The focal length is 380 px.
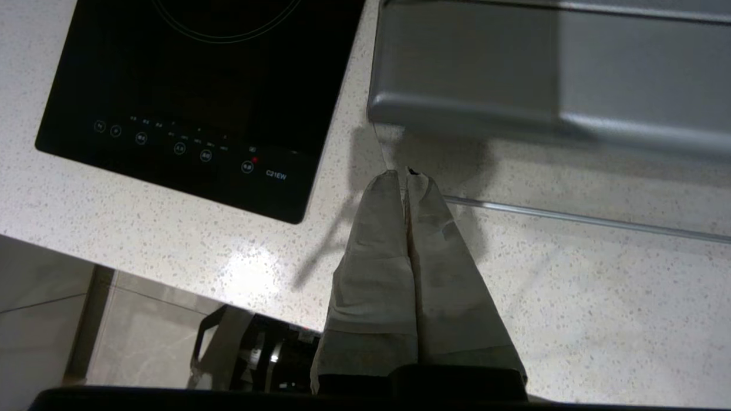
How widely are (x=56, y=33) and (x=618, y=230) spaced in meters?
0.62

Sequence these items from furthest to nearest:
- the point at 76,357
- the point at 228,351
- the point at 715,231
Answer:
the point at 76,357 > the point at 228,351 > the point at 715,231

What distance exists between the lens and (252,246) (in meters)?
0.38

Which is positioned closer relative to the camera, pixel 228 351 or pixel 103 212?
pixel 103 212

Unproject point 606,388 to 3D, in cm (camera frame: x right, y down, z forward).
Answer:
(22.1, 16.8, 34.4)

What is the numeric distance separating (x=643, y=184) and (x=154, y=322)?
1492 millimetres

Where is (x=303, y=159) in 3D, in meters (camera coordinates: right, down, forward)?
(-0.061, -0.045, 0.371)

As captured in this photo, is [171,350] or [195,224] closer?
[195,224]

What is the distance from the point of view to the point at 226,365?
103.6 centimetres

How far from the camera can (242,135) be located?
37.8 cm

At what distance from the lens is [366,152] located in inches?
14.45

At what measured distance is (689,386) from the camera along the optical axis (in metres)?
0.34

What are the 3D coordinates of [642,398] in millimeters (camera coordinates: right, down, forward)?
(249, 174, 337)

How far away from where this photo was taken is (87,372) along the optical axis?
140.0 centimetres

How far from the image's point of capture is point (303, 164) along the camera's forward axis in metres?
0.37

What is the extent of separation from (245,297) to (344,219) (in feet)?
0.42

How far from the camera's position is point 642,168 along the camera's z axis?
34.9 cm

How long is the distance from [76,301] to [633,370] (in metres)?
1.52

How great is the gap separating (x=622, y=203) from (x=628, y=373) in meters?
0.16

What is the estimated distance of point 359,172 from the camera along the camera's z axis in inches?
14.43

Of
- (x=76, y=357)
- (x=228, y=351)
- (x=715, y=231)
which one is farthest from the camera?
(x=76, y=357)

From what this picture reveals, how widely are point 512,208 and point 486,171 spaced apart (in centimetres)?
4.3

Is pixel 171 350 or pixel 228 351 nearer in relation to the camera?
pixel 228 351
